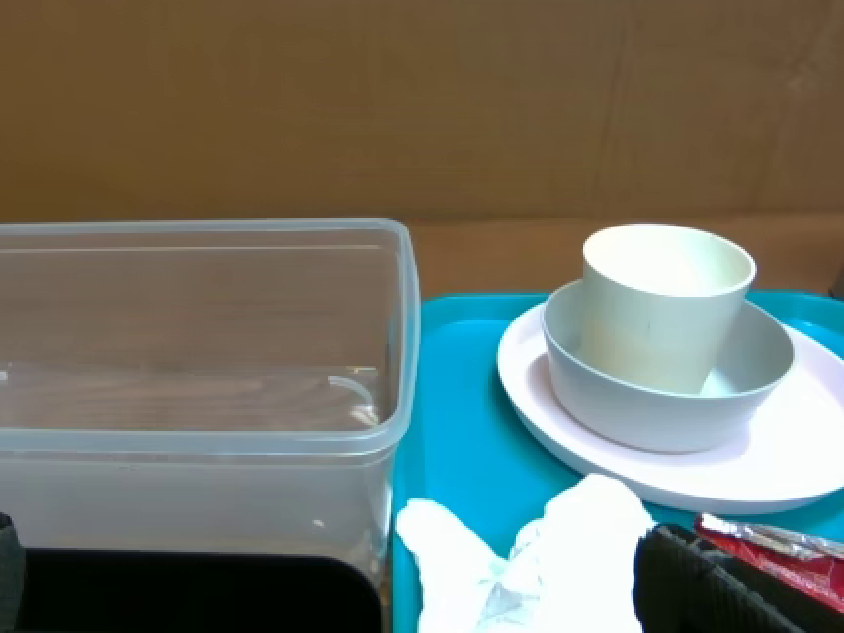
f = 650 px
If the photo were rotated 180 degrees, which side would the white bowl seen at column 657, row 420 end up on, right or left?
left
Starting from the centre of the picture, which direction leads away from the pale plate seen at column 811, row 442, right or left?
left
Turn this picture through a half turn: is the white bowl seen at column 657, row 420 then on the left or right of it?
left
